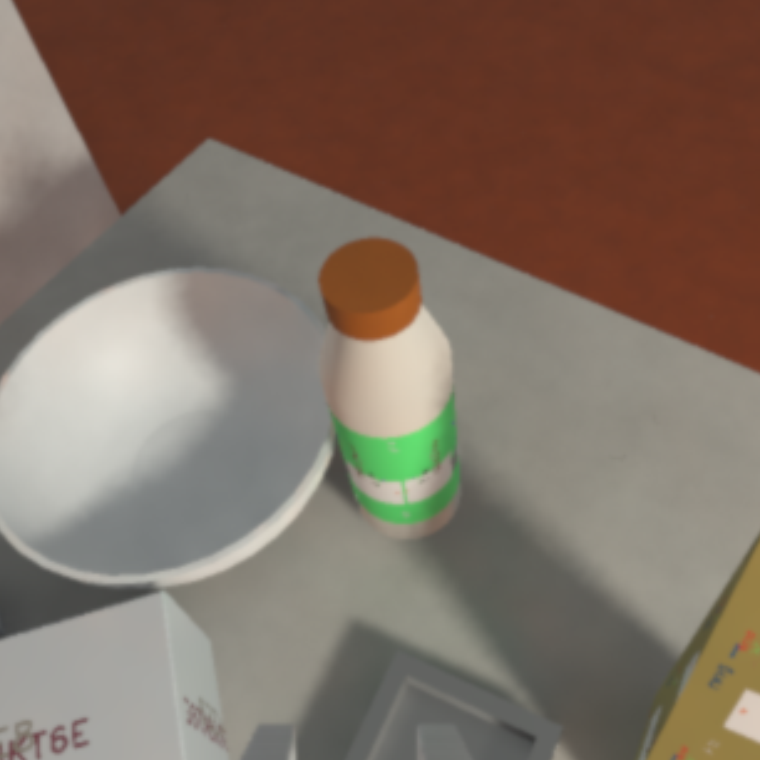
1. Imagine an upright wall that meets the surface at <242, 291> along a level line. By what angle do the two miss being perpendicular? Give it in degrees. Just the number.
75
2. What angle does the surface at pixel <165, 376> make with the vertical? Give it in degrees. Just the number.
51
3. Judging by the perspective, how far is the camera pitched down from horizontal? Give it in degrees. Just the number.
54
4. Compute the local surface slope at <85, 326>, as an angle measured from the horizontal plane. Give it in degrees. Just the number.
74
